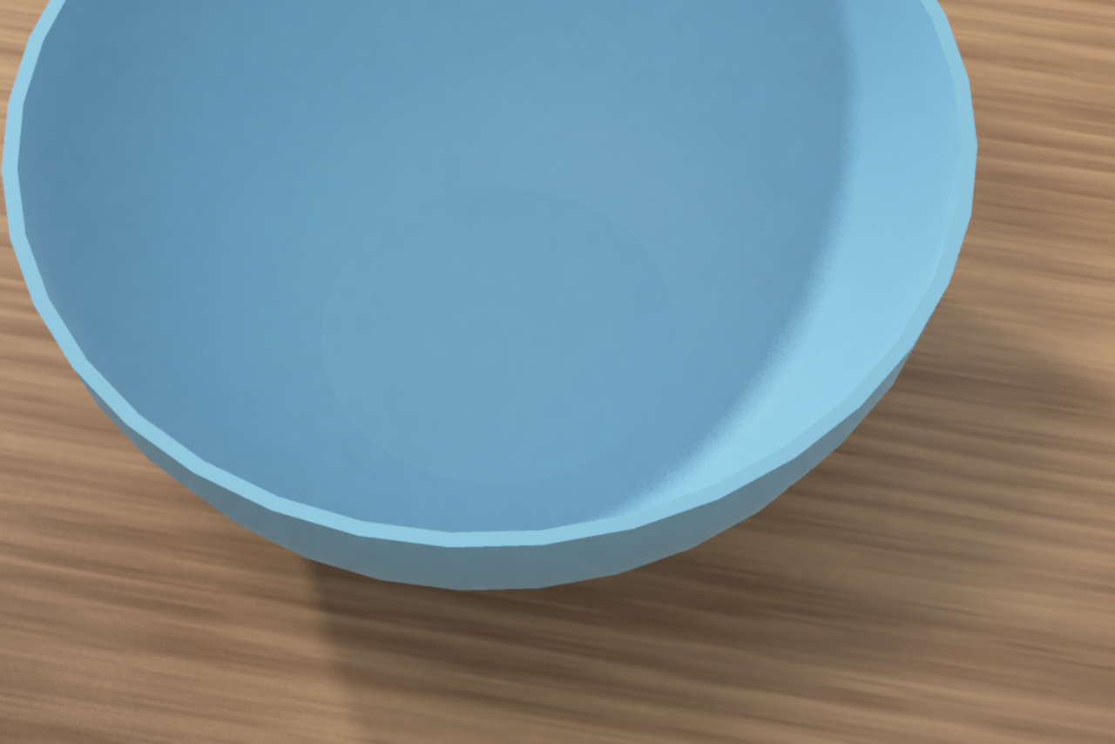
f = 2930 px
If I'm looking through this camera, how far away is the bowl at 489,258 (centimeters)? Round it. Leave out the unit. 64
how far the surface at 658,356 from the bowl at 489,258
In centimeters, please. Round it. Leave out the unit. 4
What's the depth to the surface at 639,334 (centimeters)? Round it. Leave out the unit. 63
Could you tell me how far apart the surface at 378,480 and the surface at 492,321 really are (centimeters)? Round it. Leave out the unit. 5
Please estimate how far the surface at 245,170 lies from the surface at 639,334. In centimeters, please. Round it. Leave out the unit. 9
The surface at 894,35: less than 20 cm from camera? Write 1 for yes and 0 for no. 0
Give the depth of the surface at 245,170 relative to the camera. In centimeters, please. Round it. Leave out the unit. 64
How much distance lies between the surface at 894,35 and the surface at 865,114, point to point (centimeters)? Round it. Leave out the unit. 2
